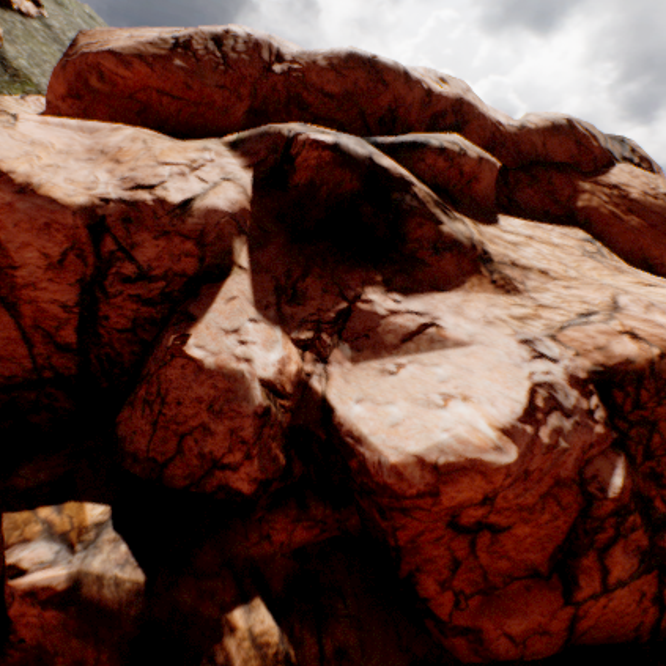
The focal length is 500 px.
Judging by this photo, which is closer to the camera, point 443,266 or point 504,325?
point 504,325

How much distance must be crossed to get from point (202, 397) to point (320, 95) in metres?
16.3

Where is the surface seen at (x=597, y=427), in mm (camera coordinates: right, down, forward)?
(6943, 2411, 14384)

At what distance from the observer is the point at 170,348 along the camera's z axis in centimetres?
1384

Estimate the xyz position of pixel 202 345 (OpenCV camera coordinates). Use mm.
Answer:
(-3703, 300, 13910)

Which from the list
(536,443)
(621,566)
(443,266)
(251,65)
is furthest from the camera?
(251,65)

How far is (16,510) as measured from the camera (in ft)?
39.1

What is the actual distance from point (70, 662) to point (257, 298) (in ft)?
32.3

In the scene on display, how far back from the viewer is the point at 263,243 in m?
17.5

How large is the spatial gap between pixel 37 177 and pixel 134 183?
117 inches

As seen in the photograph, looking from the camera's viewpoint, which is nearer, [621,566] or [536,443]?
[536,443]

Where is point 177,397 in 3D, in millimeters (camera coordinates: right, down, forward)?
(-4267, 1695, 13519)

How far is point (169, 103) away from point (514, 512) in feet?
70.2

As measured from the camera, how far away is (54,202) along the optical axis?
14377 millimetres

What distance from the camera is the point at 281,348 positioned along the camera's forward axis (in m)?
14.7

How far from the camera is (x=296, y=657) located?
1194cm

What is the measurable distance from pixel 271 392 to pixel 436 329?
18.9 feet

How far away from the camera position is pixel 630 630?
15.5 m

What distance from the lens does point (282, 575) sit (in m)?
13.1

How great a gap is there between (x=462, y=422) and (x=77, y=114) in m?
23.6

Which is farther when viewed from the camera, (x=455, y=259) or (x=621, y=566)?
(x=455, y=259)

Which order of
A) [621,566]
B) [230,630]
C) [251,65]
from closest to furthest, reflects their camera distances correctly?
[230,630] → [621,566] → [251,65]

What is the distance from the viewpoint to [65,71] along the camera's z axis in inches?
899
